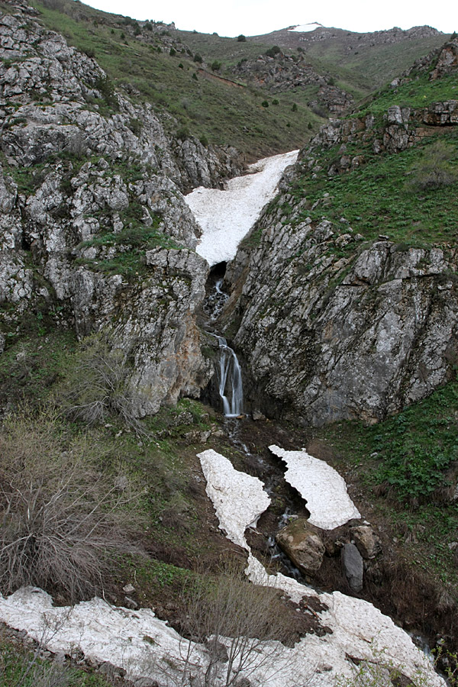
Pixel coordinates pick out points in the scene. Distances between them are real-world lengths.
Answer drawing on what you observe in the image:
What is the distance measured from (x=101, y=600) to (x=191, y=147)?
41.4 meters

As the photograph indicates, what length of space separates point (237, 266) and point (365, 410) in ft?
51.6

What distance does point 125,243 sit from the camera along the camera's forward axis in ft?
67.3

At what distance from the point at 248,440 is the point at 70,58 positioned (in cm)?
3254

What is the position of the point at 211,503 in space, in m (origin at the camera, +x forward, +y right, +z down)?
(14.38, -0.68, 6.10)

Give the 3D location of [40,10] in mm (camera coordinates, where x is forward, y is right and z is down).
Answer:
(45688, -22802, -40378)

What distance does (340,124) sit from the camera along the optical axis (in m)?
30.1

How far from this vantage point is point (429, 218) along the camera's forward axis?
20.9 m

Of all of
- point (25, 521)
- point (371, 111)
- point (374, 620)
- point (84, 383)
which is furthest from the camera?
point (371, 111)

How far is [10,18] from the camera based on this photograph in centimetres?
2827

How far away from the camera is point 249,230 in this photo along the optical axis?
33.2 m

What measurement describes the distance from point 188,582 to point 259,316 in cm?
1518

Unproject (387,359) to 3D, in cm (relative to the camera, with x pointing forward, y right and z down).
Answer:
(1806, 759, 75)

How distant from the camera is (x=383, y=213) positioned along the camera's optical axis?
22844mm

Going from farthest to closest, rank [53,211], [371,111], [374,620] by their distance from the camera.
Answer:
[371,111] → [53,211] → [374,620]

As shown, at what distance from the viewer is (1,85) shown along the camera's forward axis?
83.3 ft

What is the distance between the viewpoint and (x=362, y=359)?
1855cm

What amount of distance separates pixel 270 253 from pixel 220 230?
10.4 meters

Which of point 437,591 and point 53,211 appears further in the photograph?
point 53,211

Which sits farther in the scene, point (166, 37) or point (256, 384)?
point (166, 37)

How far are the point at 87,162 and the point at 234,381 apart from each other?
631 inches

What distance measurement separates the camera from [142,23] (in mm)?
79375

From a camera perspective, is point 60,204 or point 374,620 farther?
point 60,204
